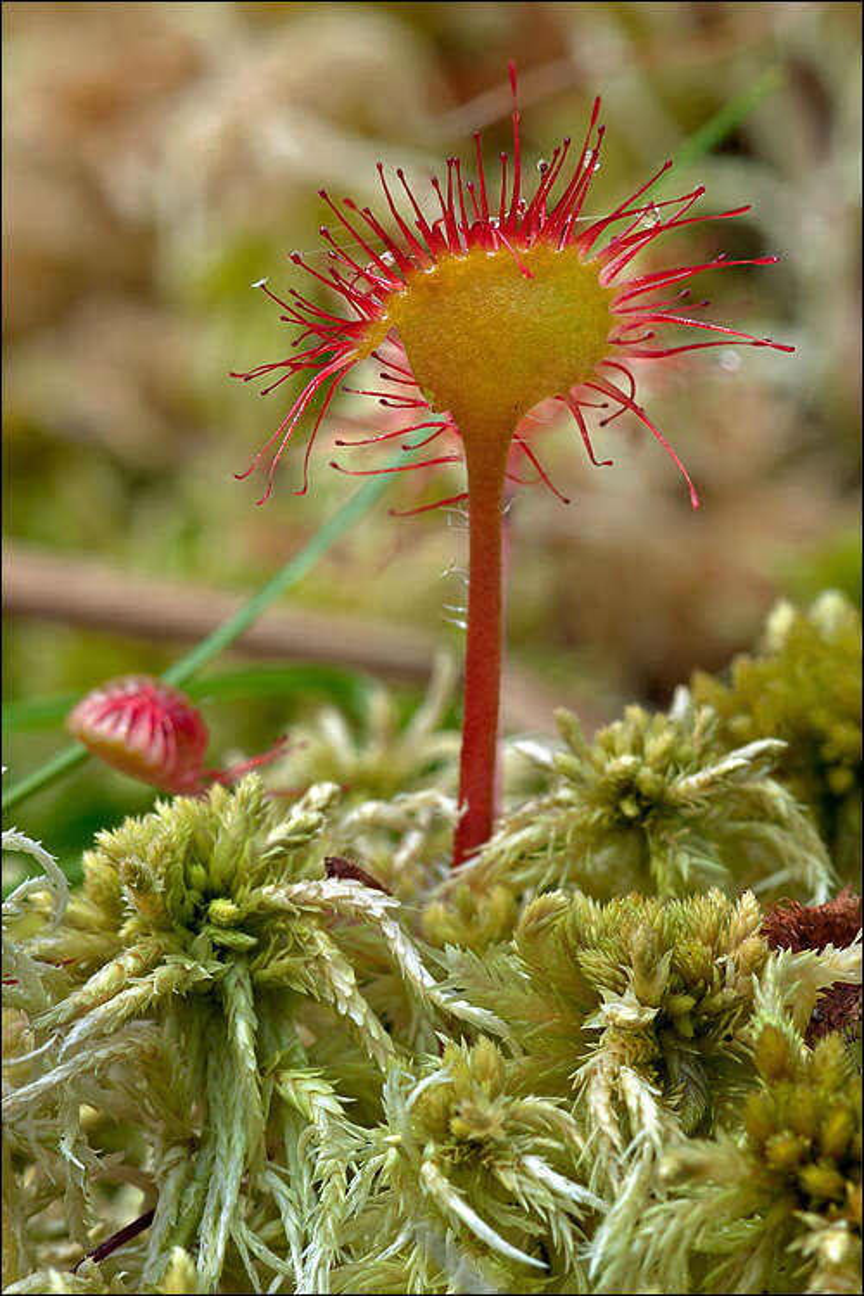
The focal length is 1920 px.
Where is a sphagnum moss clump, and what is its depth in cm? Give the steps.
Position in the image: (657, 816)
Edges: (501, 826), (806, 816)
Size in the image = √((806 − 501)² + (826 − 816)²) = 305 px
Real size ≈ 1.4 cm
Distance from the camera = focal length × real size / size in the image = 1920 × 1.4 / 305 = 8.8 cm
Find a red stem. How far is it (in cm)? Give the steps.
Position in the image: (481, 648)
Edges: (457, 866), (491, 438)
Size in the image = √((491 − 457)² + (866 − 438)²) = 429 px
Real size ≈ 1.9 cm
Distance from the camera = focal length × real size / size in the image = 1920 × 1.9 / 429 = 8.5 cm
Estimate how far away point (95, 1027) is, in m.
0.08
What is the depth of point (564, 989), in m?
0.08
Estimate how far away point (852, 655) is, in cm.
9.9
